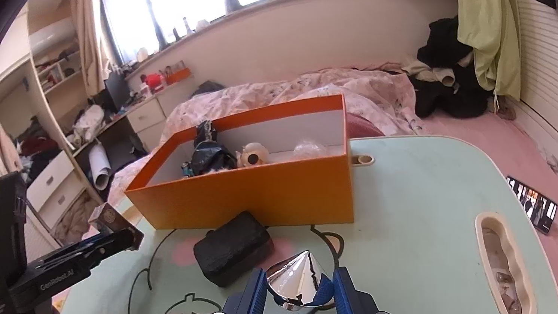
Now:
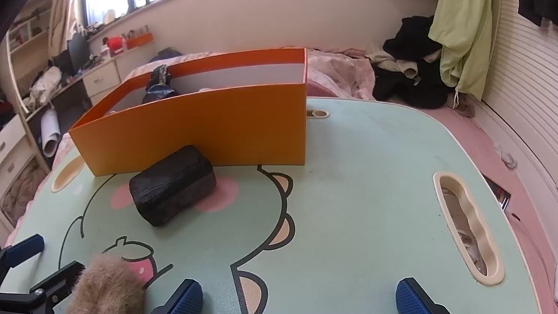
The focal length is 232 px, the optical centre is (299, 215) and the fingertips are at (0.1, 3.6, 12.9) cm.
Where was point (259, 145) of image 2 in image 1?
[311, 209]
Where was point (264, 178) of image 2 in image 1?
[317, 239]
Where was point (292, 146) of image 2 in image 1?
[341, 208]
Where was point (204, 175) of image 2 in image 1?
[262, 244]
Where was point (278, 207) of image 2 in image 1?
[331, 268]
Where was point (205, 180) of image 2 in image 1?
[263, 247]
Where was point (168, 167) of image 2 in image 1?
[229, 235]
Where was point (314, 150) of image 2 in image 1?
[361, 203]
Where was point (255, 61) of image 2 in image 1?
[296, 111]
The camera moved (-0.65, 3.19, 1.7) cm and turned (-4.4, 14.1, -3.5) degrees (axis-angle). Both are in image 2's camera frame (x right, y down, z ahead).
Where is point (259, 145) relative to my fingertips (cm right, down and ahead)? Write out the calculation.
Match in image 1: (311, 209)
Lens distortion: small
Without the rotation = (311, 209) rotated by (4.4, -14.1, 3.5) degrees = (254, 190)
Disparity in y = 190 - 145 = 45 px
Pixels from centre = 190 - 215 = -25 px
Depth = (focal length · move down - pixels from centre · move ahead) / disparity = (232 · 3.19 - (-25) · 1.7) / 45 = (740.08 - (-42.5)) / 45 = 782.58 / 45 = 17.4 cm
Right of the camera ≈ -3.1 cm
Down from the camera ≈ -5.4 cm
From the fingertips = (right, down, depth) - fingertips = (-3.1, -5.4, 17.4) - (0.1, 3.6, 12.9) = (-3.2, -9.0, 4.5) cm
Would closing now pinch that exact spot? no
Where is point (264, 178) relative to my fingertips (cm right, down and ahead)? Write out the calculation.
Match in image 1: (317, 239)
Lens distortion: small
Without the rotation = (317, 239) rotated by (4.4, -14.1, 3.5) degrees = (259, 220)
Disparity in y = 220 - 178 = 42 px
Pixels from centre = 220 - 215 = 5 px
Depth = (focal length · move down - pixels from centre · move ahead) / disparity = (232 · 3.19 - 5 · 1.7) / 42 = (740.08 - 8.5) / 42 = 731.58 / 42 = 17.4 cm
Right of the camera = (x - centre x) · depth / focal length = (264 - 299) · 17.4 / 232 = -2.6 cm
Down from the camera = (y - centre y) · depth / focal length = (178 - 215) · 17.4 / 232 = -2.8 cm
From the fingertips = (right, down, depth) - fingertips = (-2.6, -2.8, 17.4) - (0.1, 3.6, 12.9) = (-2.7, -6.4, 4.5) cm
Would closing now pinch that exact spot? no
